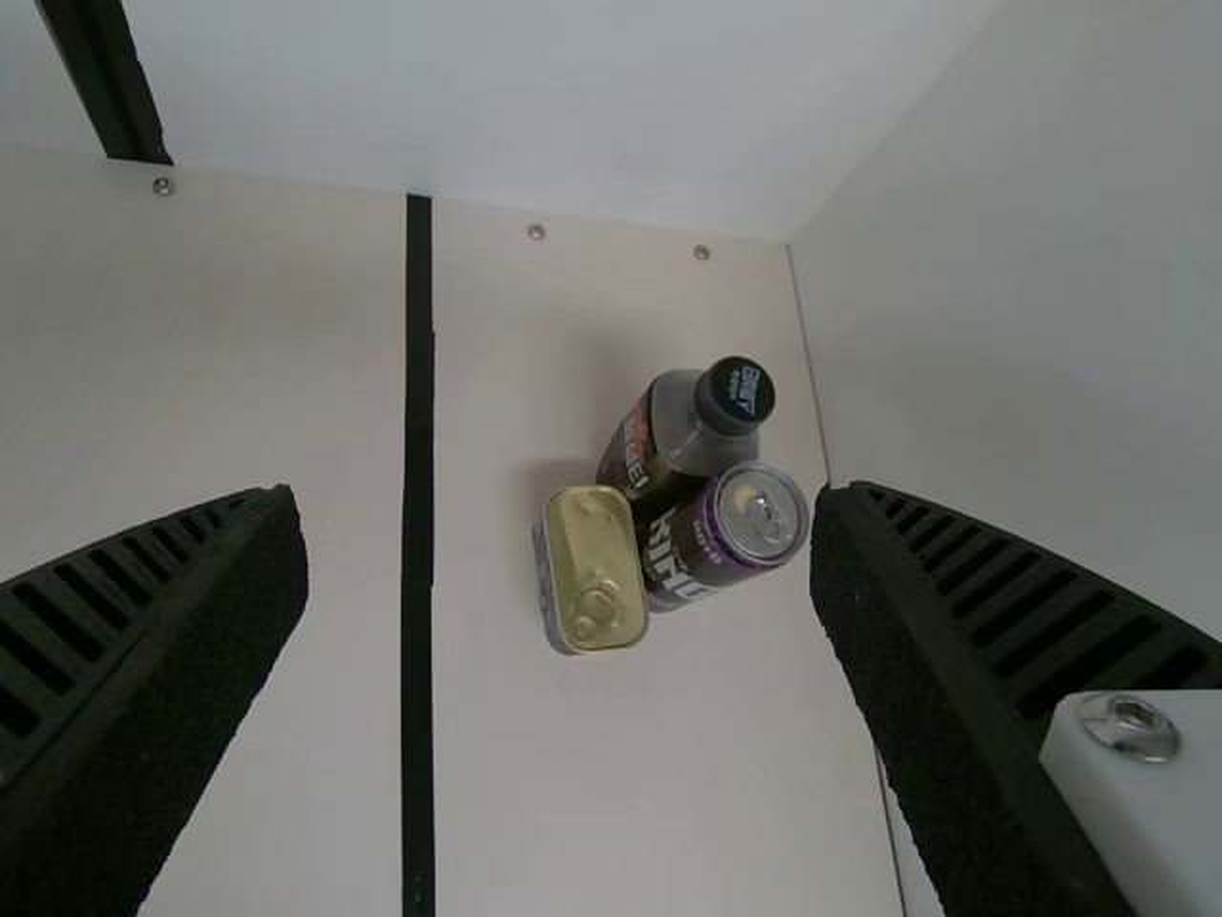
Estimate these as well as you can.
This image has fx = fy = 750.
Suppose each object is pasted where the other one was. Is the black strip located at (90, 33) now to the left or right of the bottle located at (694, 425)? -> Right
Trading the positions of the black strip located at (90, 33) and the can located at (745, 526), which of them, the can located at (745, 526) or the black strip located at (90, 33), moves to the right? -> The black strip
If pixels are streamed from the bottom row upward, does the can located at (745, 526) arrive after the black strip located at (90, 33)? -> No
